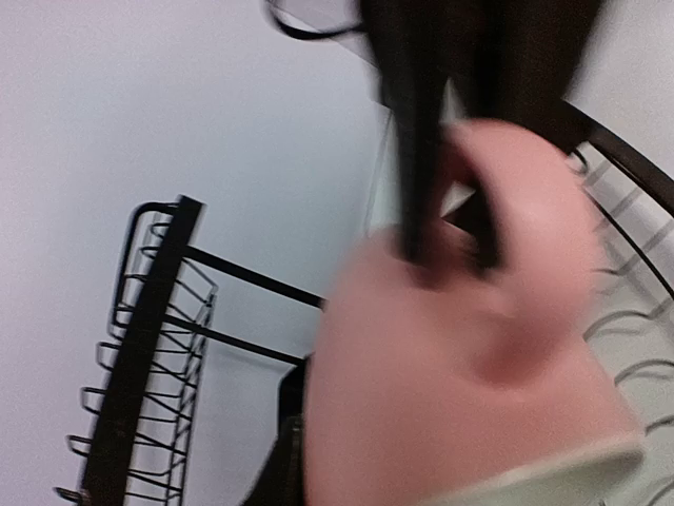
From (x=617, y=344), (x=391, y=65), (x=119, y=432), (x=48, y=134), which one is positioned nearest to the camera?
(x=391, y=65)

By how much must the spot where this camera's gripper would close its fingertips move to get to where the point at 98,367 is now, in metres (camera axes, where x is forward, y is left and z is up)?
(0.236, 0.254, -0.081)

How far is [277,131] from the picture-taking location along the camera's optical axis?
0.527 meters

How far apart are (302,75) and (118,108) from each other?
0.320 meters

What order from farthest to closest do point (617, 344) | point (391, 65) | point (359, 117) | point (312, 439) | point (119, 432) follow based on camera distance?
1. point (359, 117)
2. point (617, 344)
3. point (119, 432)
4. point (312, 439)
5. point (391, 65)

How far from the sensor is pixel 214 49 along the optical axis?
1.662ft

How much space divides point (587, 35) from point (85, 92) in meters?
0.541

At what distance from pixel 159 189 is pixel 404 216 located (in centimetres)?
42.1

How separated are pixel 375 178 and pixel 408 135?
0.513m

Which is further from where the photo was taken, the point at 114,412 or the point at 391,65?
the point at 114,412

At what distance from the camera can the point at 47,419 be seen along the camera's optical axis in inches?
11.07

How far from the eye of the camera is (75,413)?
30.0 centimetres

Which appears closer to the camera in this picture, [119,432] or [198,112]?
[119,432]

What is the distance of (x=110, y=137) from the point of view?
395 millimetres

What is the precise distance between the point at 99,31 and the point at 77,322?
1.428ft

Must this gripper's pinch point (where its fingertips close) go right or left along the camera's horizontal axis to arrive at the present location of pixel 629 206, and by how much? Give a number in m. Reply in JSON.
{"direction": "right", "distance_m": 0.204}

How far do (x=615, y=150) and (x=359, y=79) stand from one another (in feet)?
1.868

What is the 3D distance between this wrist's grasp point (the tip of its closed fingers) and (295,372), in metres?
0.322

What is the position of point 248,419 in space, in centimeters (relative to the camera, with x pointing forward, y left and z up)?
(40.1, 9.7, -21.2)

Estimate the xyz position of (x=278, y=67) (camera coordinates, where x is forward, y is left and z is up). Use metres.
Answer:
(0.561, 0.082, 0.308)

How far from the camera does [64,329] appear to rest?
12.59 inches

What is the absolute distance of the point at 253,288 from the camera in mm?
451

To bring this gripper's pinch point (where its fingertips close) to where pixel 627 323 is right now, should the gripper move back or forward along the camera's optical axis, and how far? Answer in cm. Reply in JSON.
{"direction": "forward", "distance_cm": 6.5}

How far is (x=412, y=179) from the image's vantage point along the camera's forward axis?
0.062m

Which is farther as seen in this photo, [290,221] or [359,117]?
[359,117]

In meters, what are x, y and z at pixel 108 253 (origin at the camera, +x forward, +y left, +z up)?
(0.367, 0.255, -0.007)

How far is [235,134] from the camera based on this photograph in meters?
0.489
